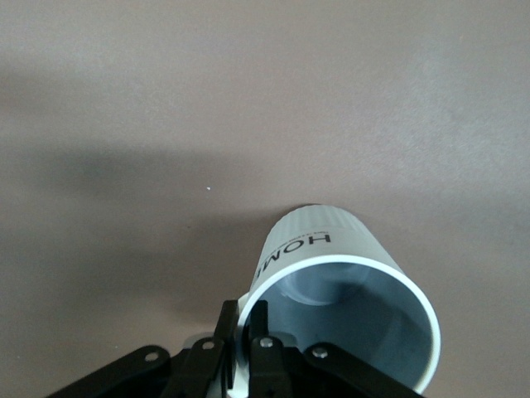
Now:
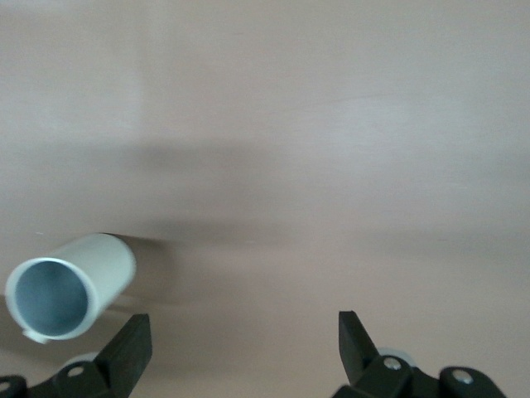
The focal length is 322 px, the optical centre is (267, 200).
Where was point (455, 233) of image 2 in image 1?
out of view
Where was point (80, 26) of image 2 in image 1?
out of view
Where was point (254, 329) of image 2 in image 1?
out of view
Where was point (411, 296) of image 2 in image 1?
out of view
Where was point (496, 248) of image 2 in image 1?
out of view
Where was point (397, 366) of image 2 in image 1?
on the gripper
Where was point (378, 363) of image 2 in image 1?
on the gripper
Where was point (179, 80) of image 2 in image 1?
out of view
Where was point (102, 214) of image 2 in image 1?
[326, 173]
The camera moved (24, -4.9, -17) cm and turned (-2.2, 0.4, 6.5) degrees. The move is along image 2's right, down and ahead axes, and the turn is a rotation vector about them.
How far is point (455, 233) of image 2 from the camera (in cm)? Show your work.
Same point in image 1: out of view, so can't triangulate
Estimated depth ≈ 38.0 cm
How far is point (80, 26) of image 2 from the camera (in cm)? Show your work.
Same point in image 1: out of view, so can't triangulate
Estimated depth ≈ 35.3 cm
